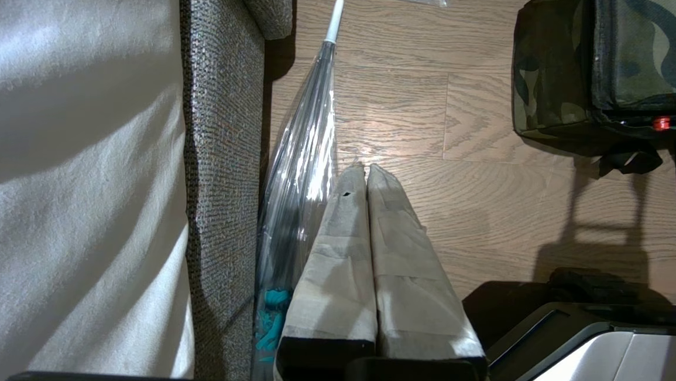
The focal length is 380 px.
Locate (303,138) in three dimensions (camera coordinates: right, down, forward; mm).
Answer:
(-51, -74, 544)

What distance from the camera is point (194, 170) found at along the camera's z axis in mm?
266

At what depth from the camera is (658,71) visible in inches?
15.53

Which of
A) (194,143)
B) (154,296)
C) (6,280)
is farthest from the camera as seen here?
(194,143)

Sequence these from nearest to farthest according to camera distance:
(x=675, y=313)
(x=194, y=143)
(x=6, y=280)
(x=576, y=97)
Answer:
(x=6, y=280) < (x=194, y=143) < (x=675, y=313) < (x=576, y=97)

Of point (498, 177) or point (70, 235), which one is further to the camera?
point (498, 177)

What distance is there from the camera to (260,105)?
1.462ft

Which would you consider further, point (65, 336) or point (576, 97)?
point (576, 97)

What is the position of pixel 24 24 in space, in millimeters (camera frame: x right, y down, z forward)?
(-101, -53, 118)

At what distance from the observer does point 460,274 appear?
1.921 ft

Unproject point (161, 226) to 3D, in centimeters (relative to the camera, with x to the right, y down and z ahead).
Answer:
(-10.0, 2.1, 21.0)

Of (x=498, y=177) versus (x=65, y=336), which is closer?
(x=65, y=336)

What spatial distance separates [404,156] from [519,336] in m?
0.291

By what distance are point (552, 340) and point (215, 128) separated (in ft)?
1.143

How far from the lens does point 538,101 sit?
0.506 meters

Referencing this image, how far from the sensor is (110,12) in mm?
162

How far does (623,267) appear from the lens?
58.0 cm

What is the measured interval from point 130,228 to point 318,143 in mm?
386

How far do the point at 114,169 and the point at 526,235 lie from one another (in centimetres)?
57.3

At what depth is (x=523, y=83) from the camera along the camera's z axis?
21.24 inches

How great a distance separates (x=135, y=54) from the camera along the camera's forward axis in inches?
7.20

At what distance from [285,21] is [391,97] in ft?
0.709

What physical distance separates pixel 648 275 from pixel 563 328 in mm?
353
